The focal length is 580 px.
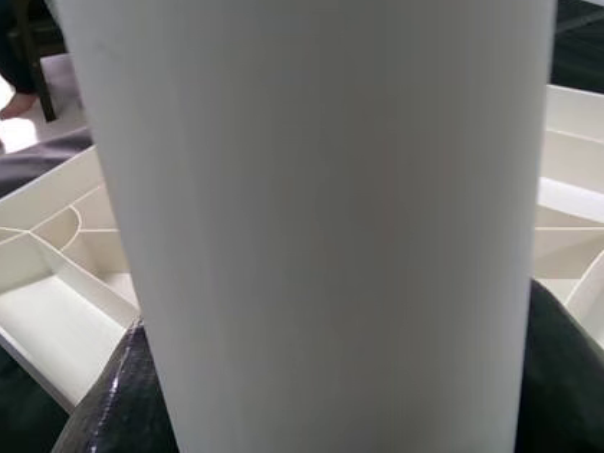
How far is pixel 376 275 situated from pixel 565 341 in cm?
2.5

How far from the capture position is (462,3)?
0.048 meters

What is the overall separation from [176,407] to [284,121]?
31 mm

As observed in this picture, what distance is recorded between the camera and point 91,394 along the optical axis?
64 millimetres

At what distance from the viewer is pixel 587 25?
0.543 m

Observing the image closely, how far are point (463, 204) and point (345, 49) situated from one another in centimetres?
1.9

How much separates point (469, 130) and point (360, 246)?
1.4 centimetres

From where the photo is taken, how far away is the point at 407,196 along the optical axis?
0.055 m

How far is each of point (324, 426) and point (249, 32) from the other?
0.036 metres

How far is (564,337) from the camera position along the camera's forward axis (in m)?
0.066

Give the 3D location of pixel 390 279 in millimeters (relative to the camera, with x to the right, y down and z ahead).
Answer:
(9, 5, 57)

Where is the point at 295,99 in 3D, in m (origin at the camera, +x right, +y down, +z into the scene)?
(-0.001, -0.011, 0.051)

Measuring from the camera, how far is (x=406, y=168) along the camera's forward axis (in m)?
0.054

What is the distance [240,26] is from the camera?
0.160 feet

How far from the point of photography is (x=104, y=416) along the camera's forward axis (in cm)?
5.9

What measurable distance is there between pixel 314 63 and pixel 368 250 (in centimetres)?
1.8

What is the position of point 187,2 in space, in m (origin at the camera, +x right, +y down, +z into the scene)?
(-0.010, -0.019, 0.049)

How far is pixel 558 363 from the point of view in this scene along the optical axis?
6.3cm
